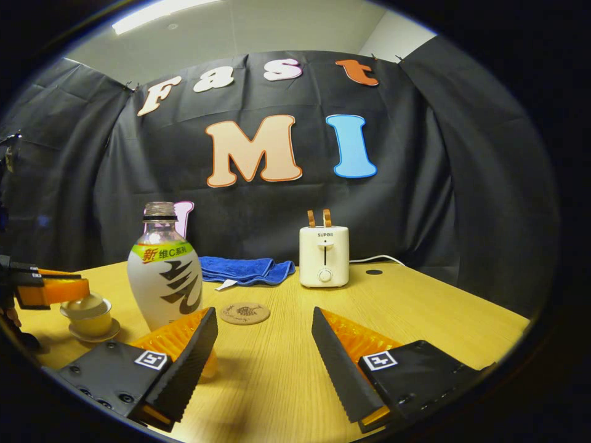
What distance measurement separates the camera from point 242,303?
39.3 centimetres

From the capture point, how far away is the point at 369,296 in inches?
16.95

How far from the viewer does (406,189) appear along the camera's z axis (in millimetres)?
838

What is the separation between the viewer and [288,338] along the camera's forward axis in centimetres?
26.7

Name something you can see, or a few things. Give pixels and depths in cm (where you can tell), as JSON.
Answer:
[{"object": "water bottle", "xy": [164, 270]}, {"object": "toaster", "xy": [324, 256], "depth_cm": 52.0}, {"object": "wooden table", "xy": [427, 307]}, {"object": "teacup", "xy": [90, 321]}, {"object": "folded blue towel", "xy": [245, 269], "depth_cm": 61.0}, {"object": "round coaster", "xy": [244, 312], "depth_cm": 34.6}]

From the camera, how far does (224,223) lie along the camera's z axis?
833mm

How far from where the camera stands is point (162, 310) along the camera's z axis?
0.116 metres

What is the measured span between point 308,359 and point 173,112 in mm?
1326

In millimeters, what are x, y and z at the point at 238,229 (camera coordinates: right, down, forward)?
(-247, 41, 834)

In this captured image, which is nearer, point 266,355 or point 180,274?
point 180,274

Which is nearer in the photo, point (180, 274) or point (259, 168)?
point (180, 274)

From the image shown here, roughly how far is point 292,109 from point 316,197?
50.4cm

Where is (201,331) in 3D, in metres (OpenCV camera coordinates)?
(-0.057, 0.080, 0.097)

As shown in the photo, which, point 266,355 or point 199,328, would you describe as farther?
point 266,355

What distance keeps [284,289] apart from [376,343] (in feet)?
1.457

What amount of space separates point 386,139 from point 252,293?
946mm

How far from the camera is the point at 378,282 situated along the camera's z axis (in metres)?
0.526

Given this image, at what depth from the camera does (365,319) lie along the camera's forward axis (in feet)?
1.037
